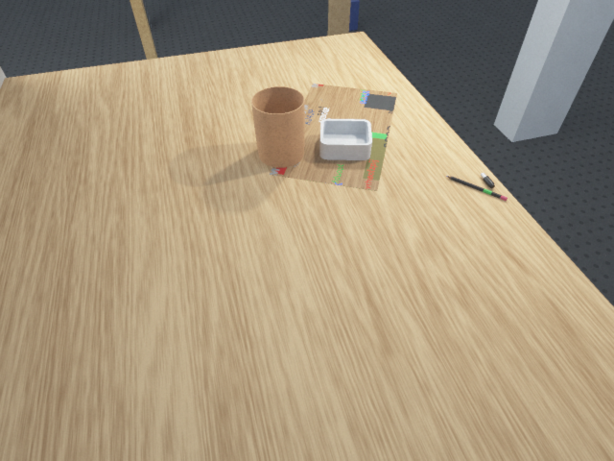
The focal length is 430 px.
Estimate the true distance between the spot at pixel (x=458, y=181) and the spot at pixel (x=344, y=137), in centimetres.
26 centimetres

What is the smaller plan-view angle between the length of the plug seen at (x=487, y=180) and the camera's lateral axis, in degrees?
75°

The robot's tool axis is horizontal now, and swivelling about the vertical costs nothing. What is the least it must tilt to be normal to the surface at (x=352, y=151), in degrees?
0°

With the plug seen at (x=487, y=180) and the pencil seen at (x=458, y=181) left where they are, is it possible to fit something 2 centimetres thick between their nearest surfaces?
No

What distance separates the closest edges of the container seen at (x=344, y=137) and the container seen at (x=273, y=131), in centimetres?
3 centimetres

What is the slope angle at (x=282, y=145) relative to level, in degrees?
88°

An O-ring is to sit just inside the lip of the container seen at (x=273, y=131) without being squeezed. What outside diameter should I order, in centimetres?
10 centimetres

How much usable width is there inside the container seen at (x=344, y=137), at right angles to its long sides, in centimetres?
8 centimetres

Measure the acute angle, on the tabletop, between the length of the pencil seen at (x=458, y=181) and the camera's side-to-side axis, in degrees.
35°

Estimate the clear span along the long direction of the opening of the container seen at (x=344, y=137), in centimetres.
9 centimetres

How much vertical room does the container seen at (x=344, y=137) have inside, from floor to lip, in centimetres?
3 centimetres

